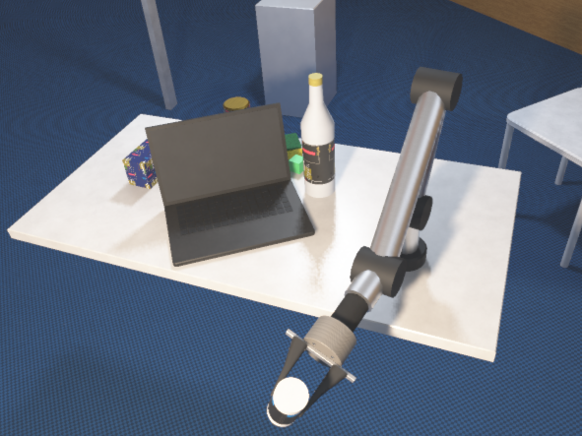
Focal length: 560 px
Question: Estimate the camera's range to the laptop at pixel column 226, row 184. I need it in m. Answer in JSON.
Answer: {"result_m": 1.38}

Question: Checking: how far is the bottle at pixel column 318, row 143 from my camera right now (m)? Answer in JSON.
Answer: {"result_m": 1.27}

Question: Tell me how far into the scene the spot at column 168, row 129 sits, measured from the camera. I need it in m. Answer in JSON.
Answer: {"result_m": 1.30}

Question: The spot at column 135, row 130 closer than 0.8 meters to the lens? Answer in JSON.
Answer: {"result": false}

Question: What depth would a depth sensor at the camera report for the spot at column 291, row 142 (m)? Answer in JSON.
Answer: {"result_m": 1.51}

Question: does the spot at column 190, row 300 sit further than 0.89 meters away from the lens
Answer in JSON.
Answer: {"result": true}

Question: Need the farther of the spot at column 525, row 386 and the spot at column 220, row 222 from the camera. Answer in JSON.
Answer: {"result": "spot at column 525, row 386"}

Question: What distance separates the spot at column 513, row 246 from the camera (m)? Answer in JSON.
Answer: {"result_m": 2.23}

